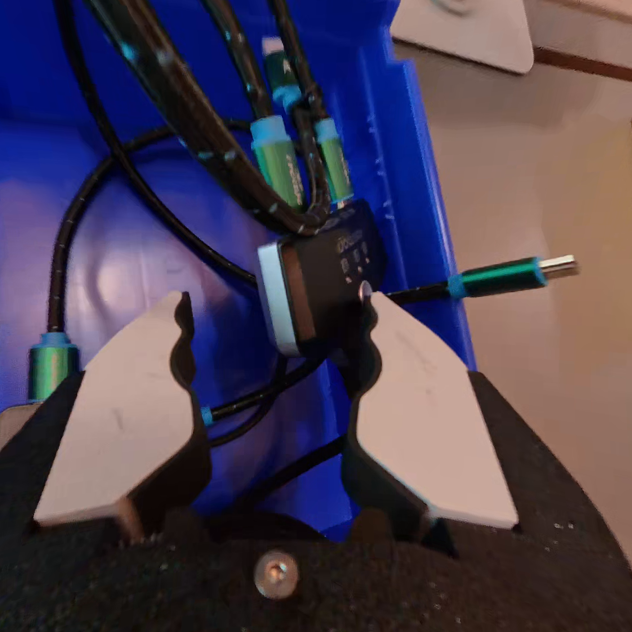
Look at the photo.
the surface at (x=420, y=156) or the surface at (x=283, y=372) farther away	surface at (x=283, y=372)
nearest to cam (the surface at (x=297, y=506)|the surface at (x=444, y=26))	surface at (x=297, y=506)
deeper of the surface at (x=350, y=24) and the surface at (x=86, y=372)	surface at (x=350, y=24)
